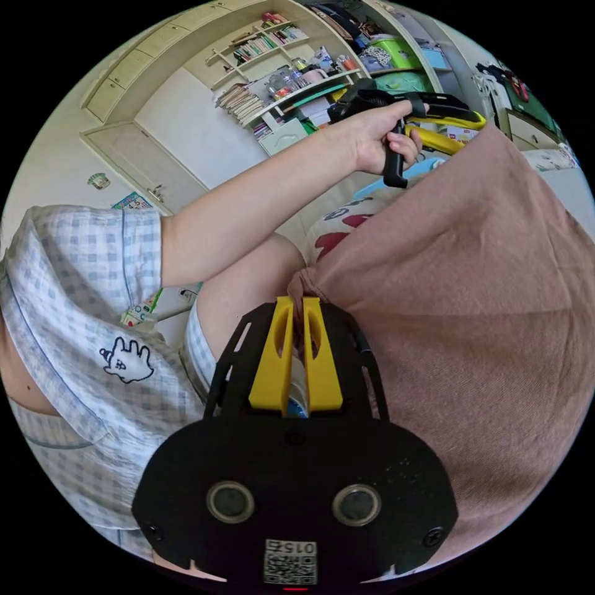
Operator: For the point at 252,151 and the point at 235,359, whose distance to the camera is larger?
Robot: The point at 252,151
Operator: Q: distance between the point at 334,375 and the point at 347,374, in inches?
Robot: Around 0.2 inches
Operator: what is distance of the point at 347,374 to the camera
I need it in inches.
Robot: Around 2.7 inches
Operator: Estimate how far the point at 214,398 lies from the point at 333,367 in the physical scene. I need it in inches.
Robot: Around 2.1 inches
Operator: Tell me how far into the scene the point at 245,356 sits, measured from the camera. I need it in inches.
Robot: Around 3.0 inches
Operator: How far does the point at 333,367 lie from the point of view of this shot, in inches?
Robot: Around 2.8 inches
